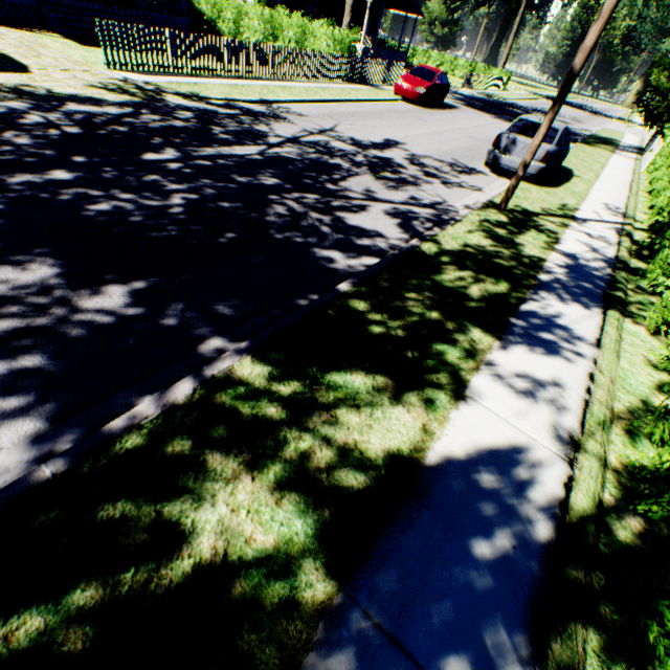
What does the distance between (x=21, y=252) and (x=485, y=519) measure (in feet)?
18.8

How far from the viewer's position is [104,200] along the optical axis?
5270 millimetres

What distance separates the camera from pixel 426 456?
299cm

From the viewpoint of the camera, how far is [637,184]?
14094 millimetres

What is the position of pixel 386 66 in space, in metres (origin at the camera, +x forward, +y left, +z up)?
(21.86, -3.38, 17.52)

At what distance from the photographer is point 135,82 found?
10508 millimetres

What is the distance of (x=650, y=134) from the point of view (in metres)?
25.9

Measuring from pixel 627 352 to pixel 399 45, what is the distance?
157 feet

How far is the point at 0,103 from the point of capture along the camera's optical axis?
7328 millimetres

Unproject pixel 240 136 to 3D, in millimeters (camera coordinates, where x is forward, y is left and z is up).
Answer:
(8844, 2501, 5237)

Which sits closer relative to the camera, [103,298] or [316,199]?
[103,298]

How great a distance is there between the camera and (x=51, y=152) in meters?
6.11

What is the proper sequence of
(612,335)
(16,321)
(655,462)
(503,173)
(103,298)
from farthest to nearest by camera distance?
(503,173)
(612,335)
(103,298)
(16,321)
(655,462)

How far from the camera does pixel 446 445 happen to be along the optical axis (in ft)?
10.2

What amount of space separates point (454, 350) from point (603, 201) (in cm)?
1086

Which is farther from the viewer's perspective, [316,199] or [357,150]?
[357,150]

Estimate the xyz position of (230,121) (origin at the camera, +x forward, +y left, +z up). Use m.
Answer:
(9.64, 3.00, 6.13)

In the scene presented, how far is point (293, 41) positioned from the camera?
19.9 m

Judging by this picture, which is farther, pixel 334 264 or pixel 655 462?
pixel 334 264

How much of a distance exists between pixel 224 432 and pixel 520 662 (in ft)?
8.25

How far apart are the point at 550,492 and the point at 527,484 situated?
0.21m

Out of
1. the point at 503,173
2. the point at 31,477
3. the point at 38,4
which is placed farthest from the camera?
the point at 38,4

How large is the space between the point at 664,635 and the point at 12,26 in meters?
23.9
